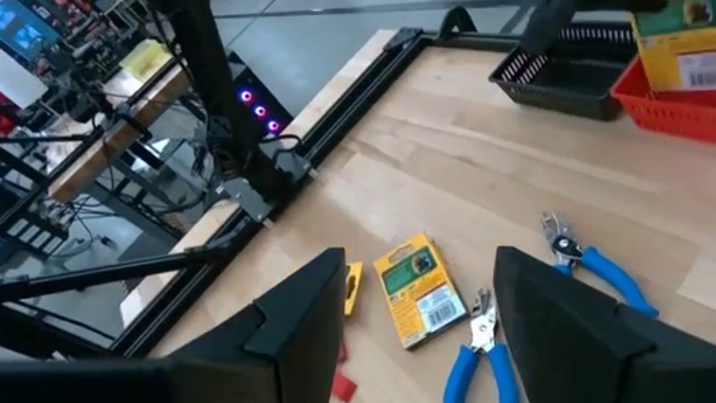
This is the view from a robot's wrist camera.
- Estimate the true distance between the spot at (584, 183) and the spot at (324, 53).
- about 3.26 meters
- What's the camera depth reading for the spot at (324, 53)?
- about 3.46 meters
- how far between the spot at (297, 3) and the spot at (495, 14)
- about 2.88 meters
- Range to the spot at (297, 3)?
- about 4.73 meters
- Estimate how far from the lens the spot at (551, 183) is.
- about 0.46 meters
